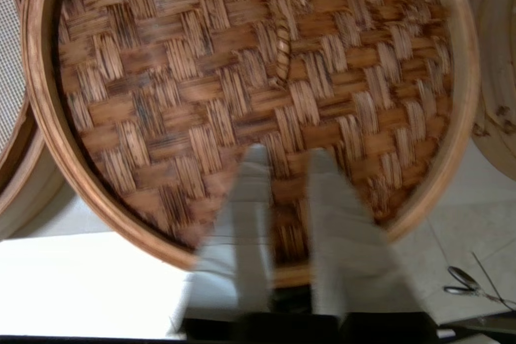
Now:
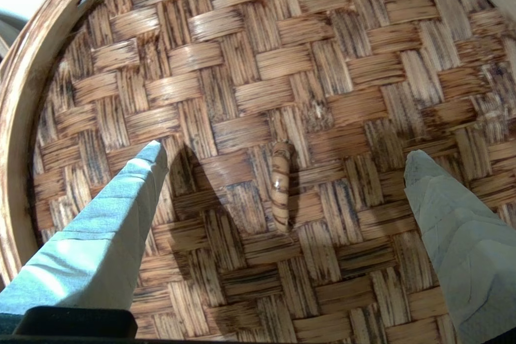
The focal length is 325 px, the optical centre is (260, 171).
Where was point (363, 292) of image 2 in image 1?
[334, 133]
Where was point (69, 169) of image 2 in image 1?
[97, 37]
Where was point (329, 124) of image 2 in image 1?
[310, 10]
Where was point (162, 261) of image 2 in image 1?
[185, 111]
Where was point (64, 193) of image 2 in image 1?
[92, 58]
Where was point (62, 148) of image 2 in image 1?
[90, 20]
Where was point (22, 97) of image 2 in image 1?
out of view
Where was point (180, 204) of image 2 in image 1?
[200, 64]
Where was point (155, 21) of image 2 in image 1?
out of view
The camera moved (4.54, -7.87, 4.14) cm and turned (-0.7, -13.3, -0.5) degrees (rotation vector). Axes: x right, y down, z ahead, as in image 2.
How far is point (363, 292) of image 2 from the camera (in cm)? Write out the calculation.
Match in image 1: (334, 133)
Lens distortion: small
Corrected for the turn = (334, 133) rotated by (0.7, 13.3, 0.5) degrees = (420, 127)
Shift in y = 127 - 292 = -165 px
Pixels from centre = 127 - 171 = -44 px
Depth = (focal length × move down - pixels from centre × move ahead) / shift = (325 × (-7.87) - (-44) × 4.14) / (-165) = (-2557.75 - (-182.16)) / (-165) = -2375.59 / (-165) = 14.4 cm
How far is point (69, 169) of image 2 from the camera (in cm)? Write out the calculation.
Match in image 1: (97, 37)
Lens distortion: small
Corrected for the turn = (97, 37) rotated by (0.7, 13.3, 0.5) degrees = (183, 42)
Shift in y = 42 - 169 = -127 px
Pixels from centre = 42 - 171 = -129 px
Depth = (focal length × move down - pixels from centre × move ahead) / shift = (325 × (-7.87) - (-129) × 4.14) / (-127) = (-2557.75 - (-534.06)) / (-127) = -2023.69 / (-127) = 15.9 cm
